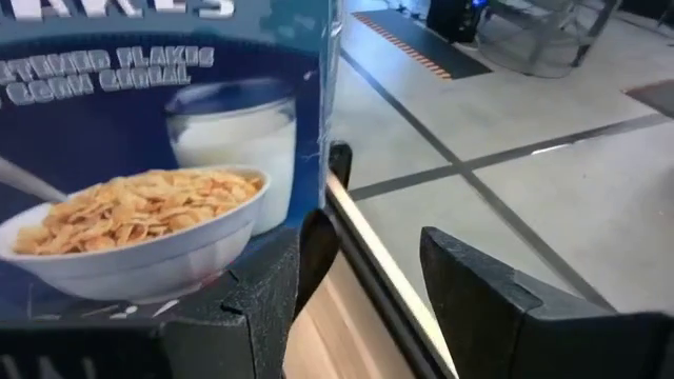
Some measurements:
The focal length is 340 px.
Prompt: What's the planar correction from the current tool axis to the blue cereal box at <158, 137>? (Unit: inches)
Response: The gripper should go 3.7 in left and 0.9 in up.

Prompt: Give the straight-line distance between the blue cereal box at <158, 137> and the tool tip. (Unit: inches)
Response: It's 4.5 in.

